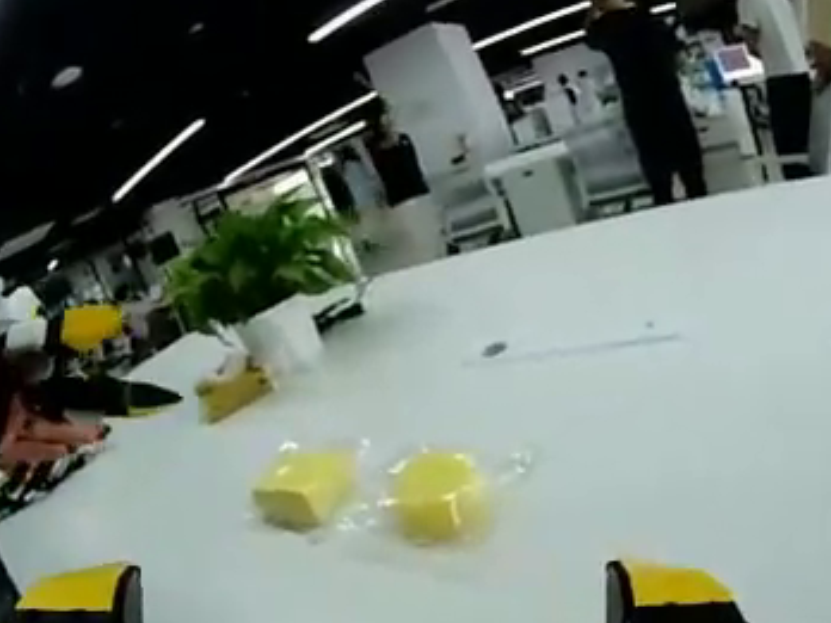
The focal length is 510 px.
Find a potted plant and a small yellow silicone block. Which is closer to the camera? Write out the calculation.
Potted plant: pixel (244, 280), depth ≈ 81.8 cm
Small yellow silicone block: pixel (309, 483), depth ≈ 46.4 cm
Comparison: 46.4 < 81.8
Closer: small yellow silicone block
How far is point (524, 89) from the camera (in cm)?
534.3
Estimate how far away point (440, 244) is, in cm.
343.3
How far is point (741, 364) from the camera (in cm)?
38.5
